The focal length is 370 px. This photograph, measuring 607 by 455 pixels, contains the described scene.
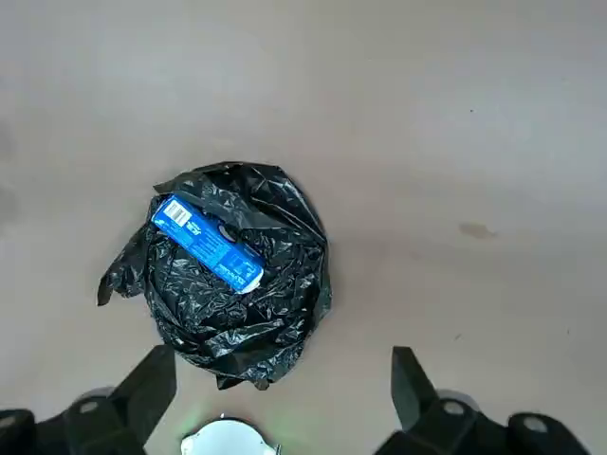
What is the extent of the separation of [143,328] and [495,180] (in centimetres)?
65.6

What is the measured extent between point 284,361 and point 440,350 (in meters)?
0.29

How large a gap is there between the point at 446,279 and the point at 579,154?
0.926 feet

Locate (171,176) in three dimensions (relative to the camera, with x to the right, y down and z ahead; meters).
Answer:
(-0.213, -0.089, 0.585)

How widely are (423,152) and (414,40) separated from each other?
16.1 centimetres

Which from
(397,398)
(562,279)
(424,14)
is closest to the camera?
(397,398)

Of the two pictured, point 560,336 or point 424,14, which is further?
point 560,336

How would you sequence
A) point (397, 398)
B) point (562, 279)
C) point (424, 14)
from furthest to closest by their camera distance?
point (562, 279) → point (424, 14) → point (397, 398)

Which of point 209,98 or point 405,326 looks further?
point 405,326

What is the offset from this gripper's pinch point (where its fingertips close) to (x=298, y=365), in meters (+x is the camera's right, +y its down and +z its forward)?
(-0.005, 0.198, 0.532)

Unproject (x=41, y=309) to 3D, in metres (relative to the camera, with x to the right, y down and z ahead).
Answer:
(-0.474, 0.138, 0.655)

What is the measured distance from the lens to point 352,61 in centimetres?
53.4

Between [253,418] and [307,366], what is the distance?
6.41 inches

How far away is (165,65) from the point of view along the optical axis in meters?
0.54

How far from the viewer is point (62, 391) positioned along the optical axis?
27.80 inches

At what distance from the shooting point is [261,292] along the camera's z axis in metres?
0.64

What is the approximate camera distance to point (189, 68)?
1.764 ft

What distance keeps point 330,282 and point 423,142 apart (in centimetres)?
27.4

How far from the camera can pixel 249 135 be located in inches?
22.23

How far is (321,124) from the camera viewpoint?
56.1 cm

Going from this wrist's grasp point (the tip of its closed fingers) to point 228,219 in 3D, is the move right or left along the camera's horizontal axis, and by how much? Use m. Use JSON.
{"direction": "left", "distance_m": 0.102}

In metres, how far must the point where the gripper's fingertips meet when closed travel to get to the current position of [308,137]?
0.46

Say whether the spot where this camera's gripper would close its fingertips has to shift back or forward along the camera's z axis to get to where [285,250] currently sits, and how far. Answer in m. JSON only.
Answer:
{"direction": "forward", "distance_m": 0.451}

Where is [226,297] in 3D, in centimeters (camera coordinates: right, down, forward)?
(-13.6, 11.1, 63.5)

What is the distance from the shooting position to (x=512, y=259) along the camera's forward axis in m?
0.62

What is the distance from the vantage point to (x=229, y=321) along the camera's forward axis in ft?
2.12

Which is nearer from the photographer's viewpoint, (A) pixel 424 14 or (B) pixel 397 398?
(B) pixel 397 398
